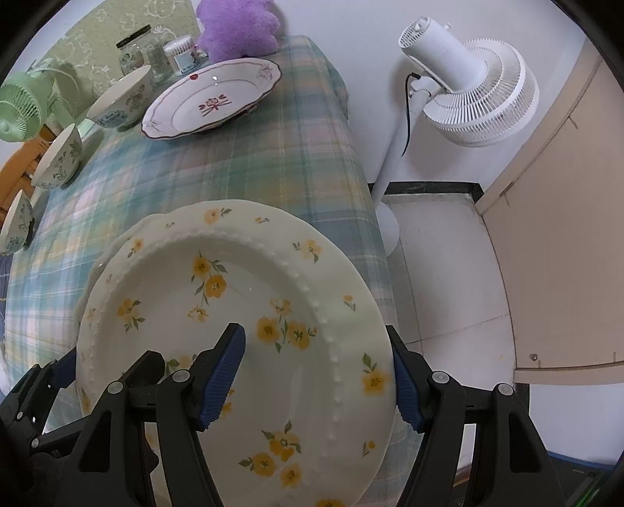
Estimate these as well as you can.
[INFO] the spot at pixel (x=416, y=200) depth from viewpoint (centimetres): 100.8
[INFO] the spot at pixel (x=210, y=329) depth (from camera) (centimetres): 13.3
[INFO] the spot at pixel (x=269, y=444) z distance from camera (centimetres): 10.7
[INFO] the spot at pixel (x=272, y=114) minus the spot at pixel (x=116, y=315) depth (centimetres): 9.9
[INFO] lens-to-spot at pixel (x=208, y=217) distance (centimetres): 13.0
[INFO] 3D distance between the spot at pixel (x=210, y=329) and the spot at pixel (x=116, y=315) (centimetres): 7.3
[INFO] the spot at pixel (x=199, y=206) depth value (centimetres): 13.5
[INFO] point-to-point distance the spot at pixel (x=272, y=114)–the spot at pixel (x=208, y=217) (centimetres): 16.6
